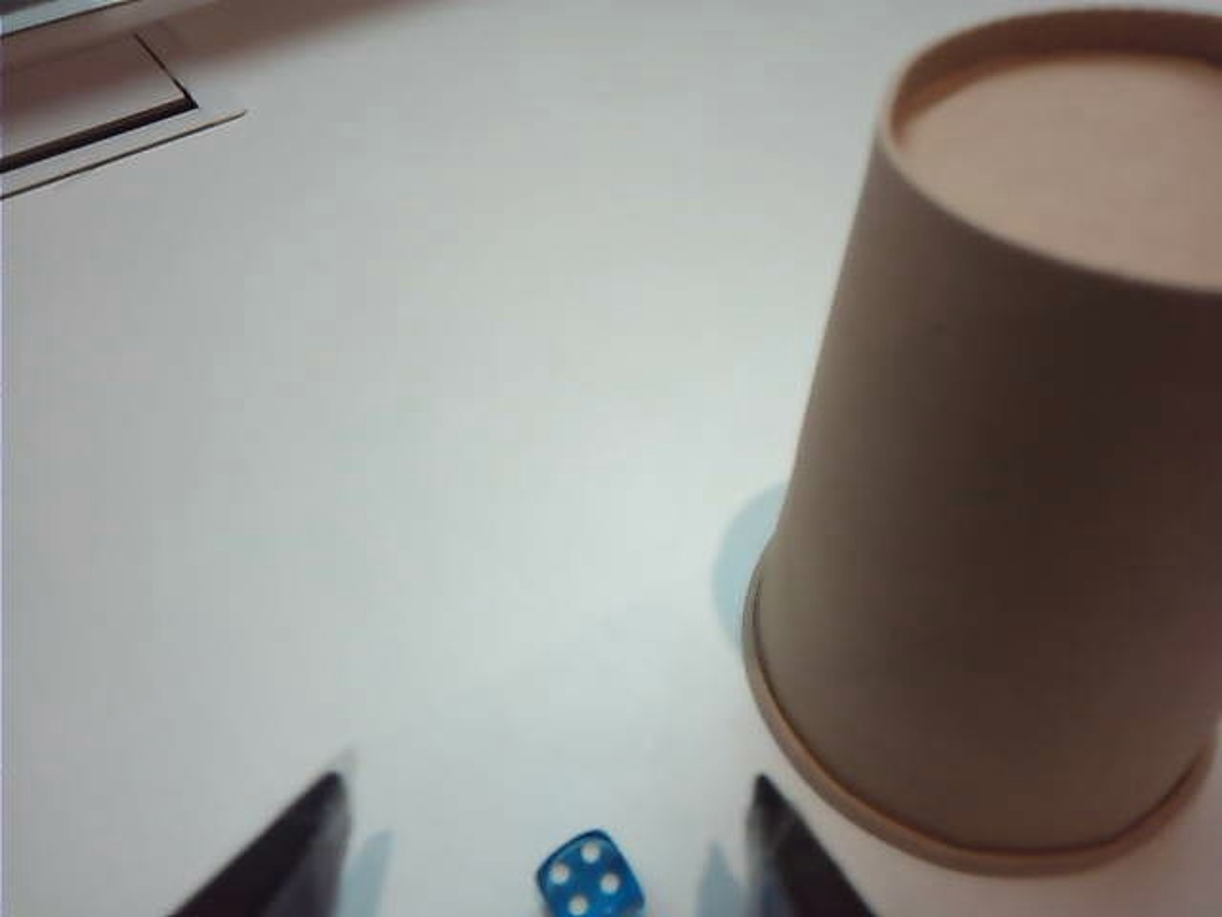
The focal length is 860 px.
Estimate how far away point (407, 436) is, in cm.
19.1
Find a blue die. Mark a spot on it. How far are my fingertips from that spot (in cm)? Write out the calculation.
Where the fingertips would meet: pixel (542, 808), depth ≈ 9.5 cm
Blue die: pixel (590, 883), depth ≈ 11.4 cm
Ahead = object depth − fingertip depth = 11.4 − 9.5 = 1.9 cm
Right of the fingertips ≈ 0.4 cm
Down from the fingertips ≈ 1.8 cm
Distance = √(ahead² + right² + down²) = √(1.9² + 0.4² + 1.8²) = 2.6 cm
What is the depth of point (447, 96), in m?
0.30
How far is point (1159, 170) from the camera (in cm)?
8.1
